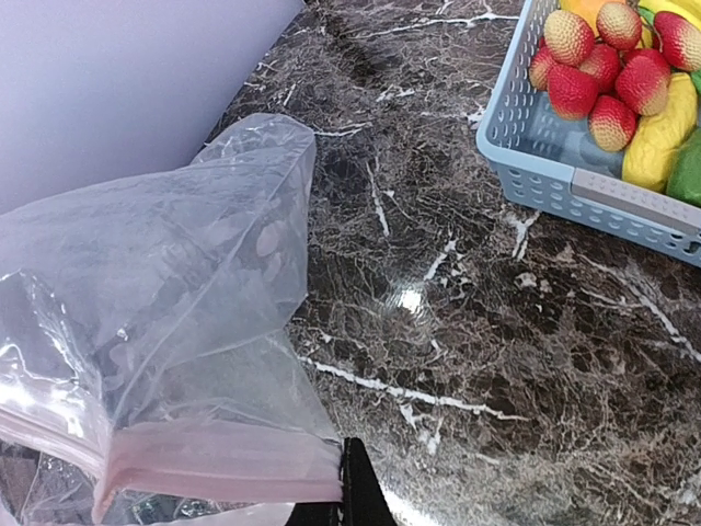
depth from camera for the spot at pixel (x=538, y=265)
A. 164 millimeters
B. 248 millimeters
B.
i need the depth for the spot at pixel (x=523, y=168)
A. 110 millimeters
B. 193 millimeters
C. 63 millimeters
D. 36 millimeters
B.
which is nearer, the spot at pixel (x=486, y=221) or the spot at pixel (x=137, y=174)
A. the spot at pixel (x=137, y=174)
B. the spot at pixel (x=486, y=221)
B.
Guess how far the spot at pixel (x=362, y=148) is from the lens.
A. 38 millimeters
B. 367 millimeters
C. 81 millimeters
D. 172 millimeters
B.
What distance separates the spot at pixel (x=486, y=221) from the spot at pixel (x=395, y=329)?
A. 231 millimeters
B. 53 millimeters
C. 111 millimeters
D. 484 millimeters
C.
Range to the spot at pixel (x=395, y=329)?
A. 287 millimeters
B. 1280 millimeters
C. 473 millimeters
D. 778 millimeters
A.
